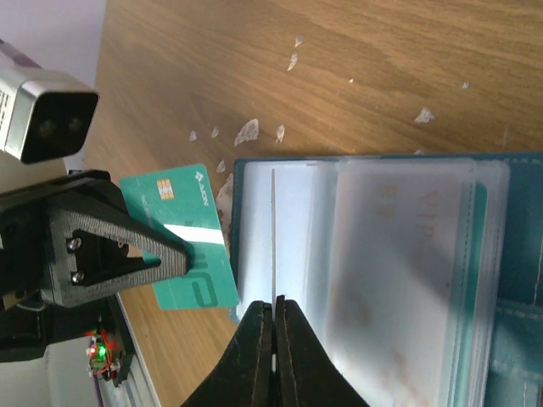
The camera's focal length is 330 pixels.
Please give distance of the spot at [50, 48] from the spot at [314, 262]. In m, please.
About 0.554 metres.
Which is at less depth: the spot at [373, 271] or the spot at [239, 178]?
Should be the spot at [373, 271].
Please estimate how far the spot at [373, 271] lies from the spot at [240, 178]. In m, please.
Straight line: 0.103 metres.
I'm trying to figure out if the spot at [50, 48] or the spot at [240, 178] is closer to the camera. Which?
The spot at [240, 178], by the look of it.
